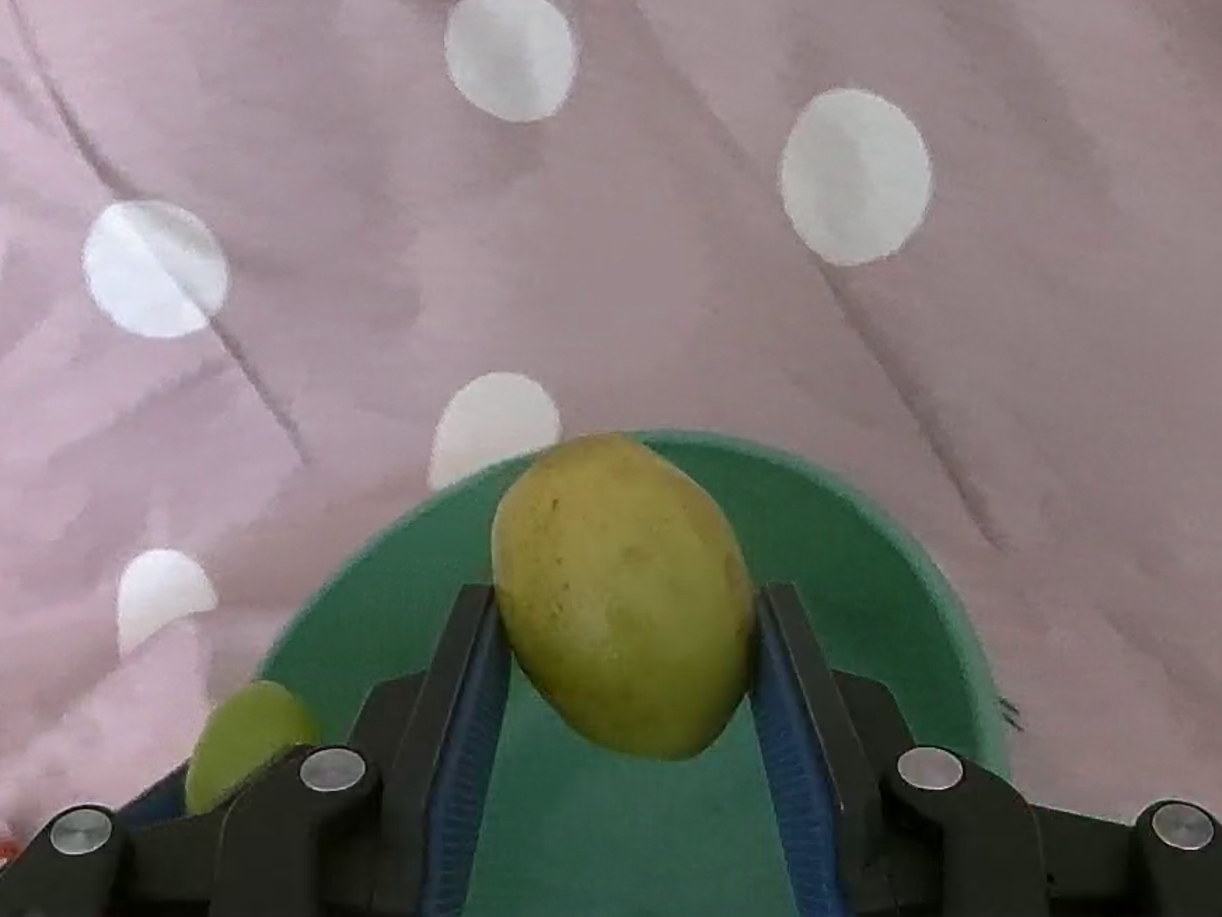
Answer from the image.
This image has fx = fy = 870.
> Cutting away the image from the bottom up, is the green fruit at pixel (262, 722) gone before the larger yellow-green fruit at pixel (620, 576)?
yes
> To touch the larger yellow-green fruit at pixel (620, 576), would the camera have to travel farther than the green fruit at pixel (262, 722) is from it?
no
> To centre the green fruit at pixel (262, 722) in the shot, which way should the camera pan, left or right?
left
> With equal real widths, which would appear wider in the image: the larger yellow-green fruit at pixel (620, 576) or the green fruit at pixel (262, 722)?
the larger yellow-green fruit
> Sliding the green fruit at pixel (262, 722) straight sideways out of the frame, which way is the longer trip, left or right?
right
